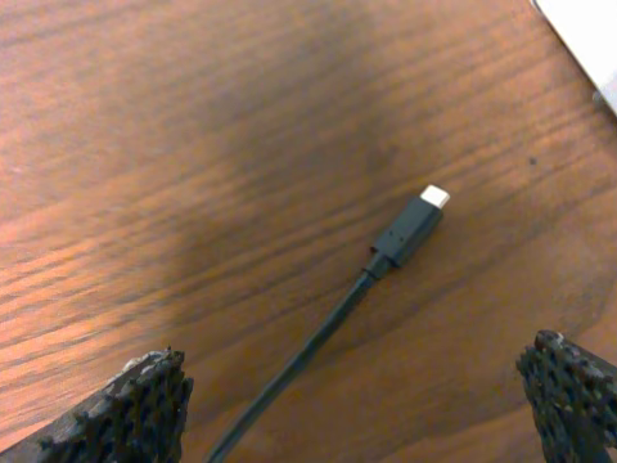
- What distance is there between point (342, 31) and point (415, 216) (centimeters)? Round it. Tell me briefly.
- Approximately 8 centimetres.
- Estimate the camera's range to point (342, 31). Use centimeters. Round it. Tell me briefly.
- Estimated at 16 centimetres.
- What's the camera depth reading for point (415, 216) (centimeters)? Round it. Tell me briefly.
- Close to 13 centimetres.
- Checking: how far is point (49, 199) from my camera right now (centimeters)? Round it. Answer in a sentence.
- It's 15 centimetres away.
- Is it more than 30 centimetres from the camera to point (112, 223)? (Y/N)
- N
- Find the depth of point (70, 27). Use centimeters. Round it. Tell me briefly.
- 17 centimetres or so.
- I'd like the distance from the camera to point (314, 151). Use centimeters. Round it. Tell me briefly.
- 15 centimetres.
